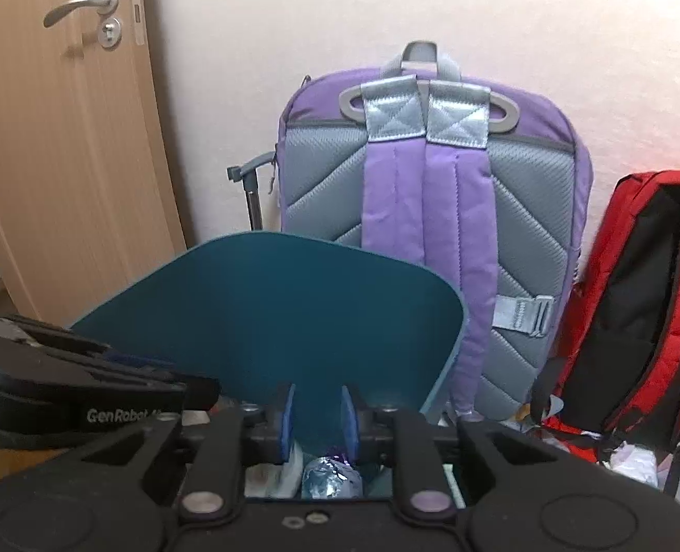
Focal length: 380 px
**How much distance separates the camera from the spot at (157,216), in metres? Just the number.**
0.632

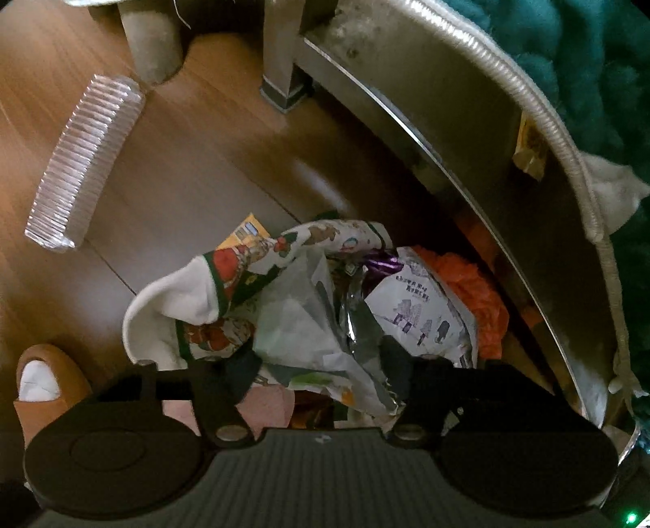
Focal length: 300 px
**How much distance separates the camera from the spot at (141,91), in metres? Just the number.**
0.217

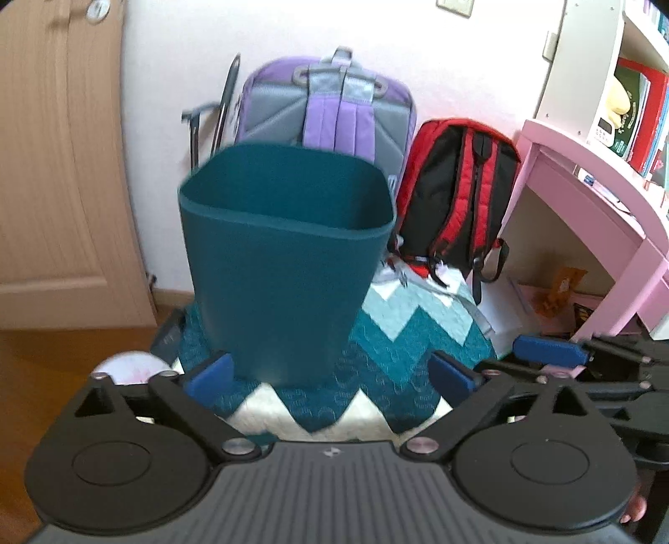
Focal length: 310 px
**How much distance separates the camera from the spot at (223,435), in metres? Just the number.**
0.062

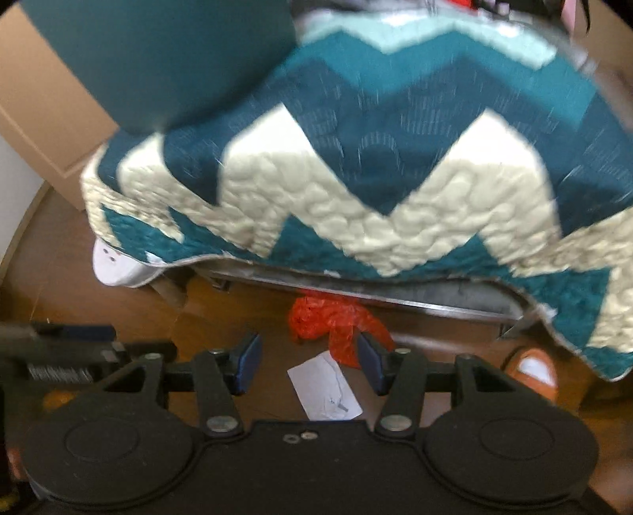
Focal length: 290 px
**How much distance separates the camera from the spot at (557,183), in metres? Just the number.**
0.126

